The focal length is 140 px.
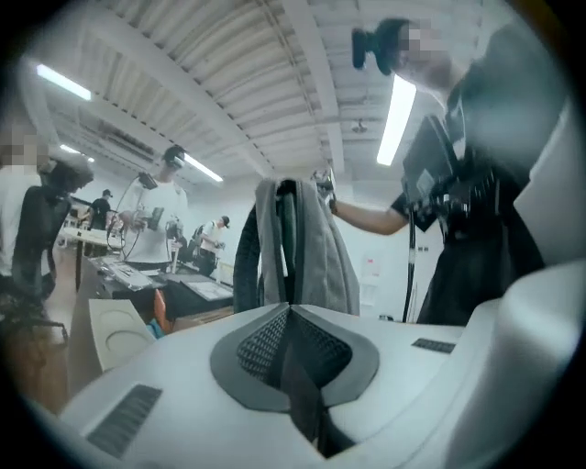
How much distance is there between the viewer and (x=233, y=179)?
143.87 inches

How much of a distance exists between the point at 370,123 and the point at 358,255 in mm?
2142

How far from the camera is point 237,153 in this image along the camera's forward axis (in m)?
2.658

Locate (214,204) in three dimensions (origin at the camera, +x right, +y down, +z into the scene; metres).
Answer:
(-2.358, -0.899, 3.749)

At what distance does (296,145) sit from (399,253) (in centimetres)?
272.4

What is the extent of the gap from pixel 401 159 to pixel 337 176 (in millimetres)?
1339

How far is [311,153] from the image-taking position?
8.261ft

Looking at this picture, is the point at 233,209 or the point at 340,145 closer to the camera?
the point at 340,145

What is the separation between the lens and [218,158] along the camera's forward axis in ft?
9.275

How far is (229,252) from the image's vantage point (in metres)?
3.301

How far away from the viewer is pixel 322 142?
7.183 feet

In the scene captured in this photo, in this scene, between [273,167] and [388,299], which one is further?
[273,167]

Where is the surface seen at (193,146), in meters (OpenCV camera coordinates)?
(-2.213, -1.948, 2.331)

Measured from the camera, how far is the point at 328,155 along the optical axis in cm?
249.3

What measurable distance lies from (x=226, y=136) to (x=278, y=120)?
86.8cm

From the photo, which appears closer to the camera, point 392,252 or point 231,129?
point 231,129

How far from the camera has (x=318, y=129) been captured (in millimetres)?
1912

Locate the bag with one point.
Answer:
[316, 265]
